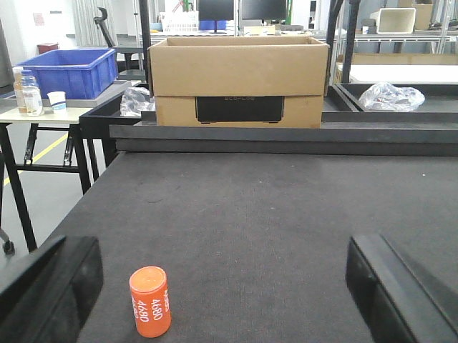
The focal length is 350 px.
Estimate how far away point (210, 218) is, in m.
0.692
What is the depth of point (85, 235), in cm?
65.0
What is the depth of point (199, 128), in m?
0.937
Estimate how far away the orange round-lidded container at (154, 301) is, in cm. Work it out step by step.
True size ~ 4.3 cm
Edge pixels: (132, 304), (168, 300)
Size in the image = sqrt((168 - 132)**2 + (304 - 300)**2) = 36 px
Depth = focal length * true size / size in the image = 350 * 4.3 / 36 = 41.8 cm
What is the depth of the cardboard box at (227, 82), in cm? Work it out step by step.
True size ~ 43.5 cm
Edge pixels: (152, 82), (323, 82)
Size in the image = 323 - 152 = 171 px
Depth = focal length * true size / size in the image = 350 * 43.5 / 171 = 89.0 cm
